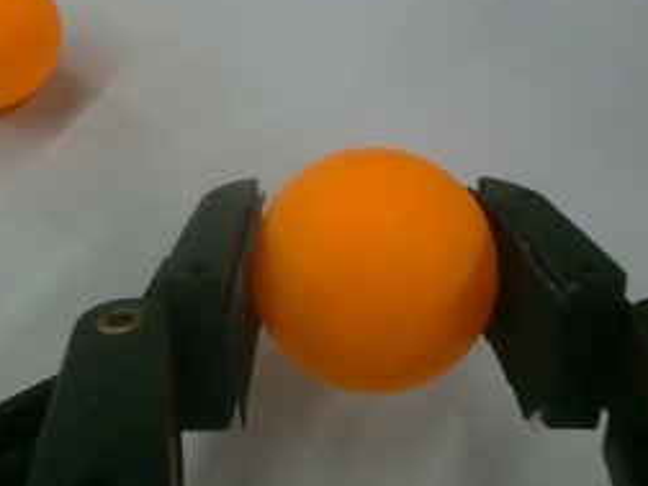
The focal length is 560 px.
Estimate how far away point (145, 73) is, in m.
0.160
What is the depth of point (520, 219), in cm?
7.7
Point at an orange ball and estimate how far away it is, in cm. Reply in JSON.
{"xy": [376, 263], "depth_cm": 6.9}
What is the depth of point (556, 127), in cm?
17.5
